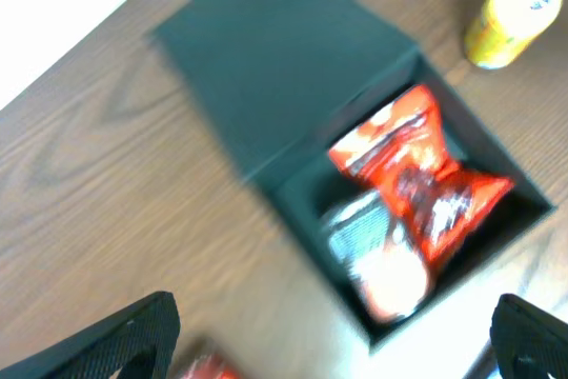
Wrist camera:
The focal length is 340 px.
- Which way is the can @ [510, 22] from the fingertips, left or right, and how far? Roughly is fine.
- right 15 centimetres
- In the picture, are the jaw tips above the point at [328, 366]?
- yes
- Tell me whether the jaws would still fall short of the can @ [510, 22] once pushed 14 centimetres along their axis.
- yes
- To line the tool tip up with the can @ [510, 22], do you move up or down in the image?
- up
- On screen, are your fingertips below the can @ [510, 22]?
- yes
